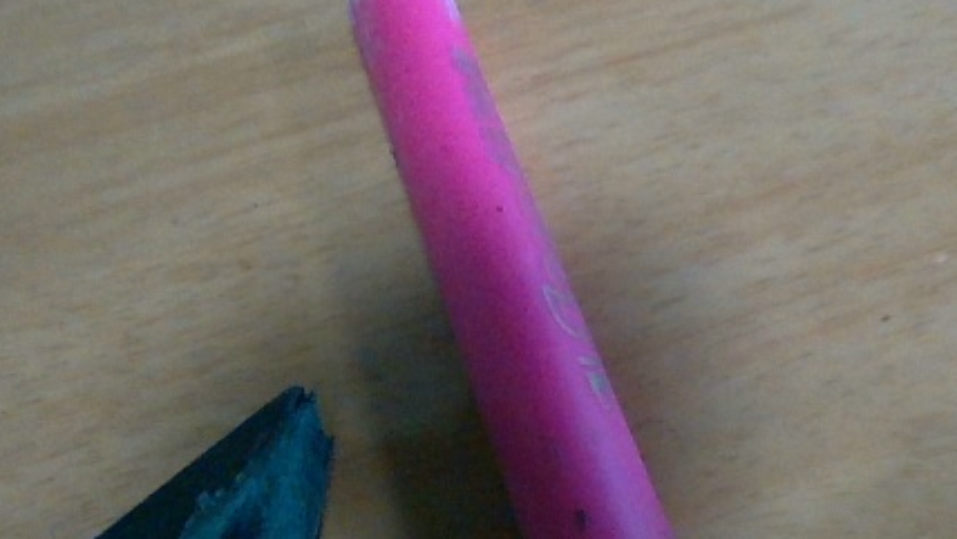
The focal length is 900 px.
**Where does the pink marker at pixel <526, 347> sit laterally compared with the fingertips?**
I'd say 0.018m left.

